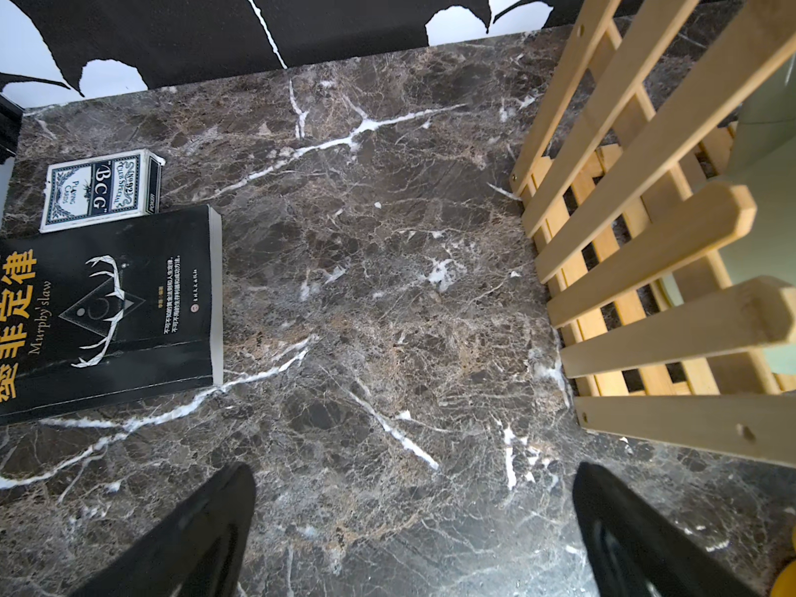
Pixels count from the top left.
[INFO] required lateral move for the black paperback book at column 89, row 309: left
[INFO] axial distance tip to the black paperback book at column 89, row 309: 173 millimetres
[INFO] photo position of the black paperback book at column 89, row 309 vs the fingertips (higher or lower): higher
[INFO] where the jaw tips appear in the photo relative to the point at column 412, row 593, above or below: above
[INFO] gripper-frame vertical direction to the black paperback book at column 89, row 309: down
